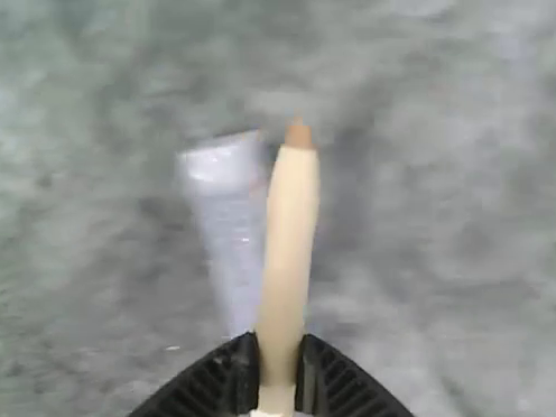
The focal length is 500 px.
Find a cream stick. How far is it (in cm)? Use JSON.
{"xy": [294, 195], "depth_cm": 11.5}
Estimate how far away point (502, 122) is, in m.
0.134
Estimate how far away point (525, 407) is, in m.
0.175
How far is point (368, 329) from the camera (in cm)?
16.1
